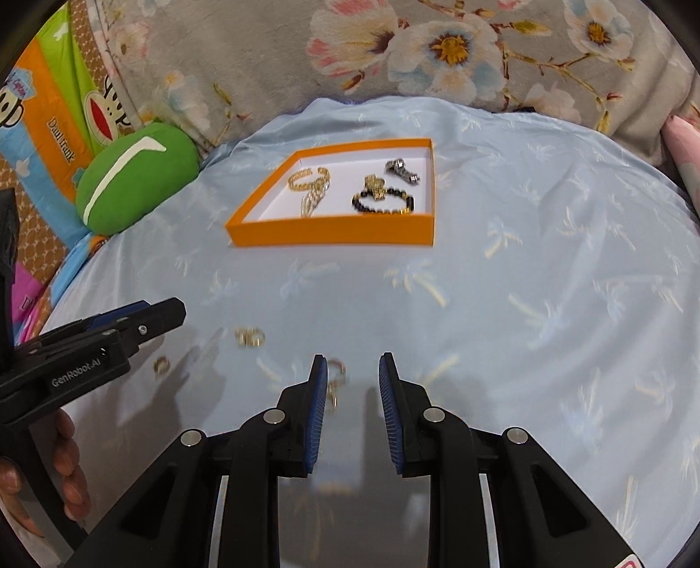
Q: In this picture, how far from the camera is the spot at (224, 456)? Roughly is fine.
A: 6 cm
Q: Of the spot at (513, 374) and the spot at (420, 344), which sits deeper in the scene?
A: The spot at (420, 344)
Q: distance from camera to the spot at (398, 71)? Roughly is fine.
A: 40 cm
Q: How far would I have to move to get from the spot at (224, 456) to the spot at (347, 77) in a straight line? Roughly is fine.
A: 57 cm
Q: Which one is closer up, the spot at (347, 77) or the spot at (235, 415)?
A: The spot at (235, 415)
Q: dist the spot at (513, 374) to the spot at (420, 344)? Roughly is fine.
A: 6 cm
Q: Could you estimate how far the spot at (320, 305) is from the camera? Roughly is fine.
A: 20 cm
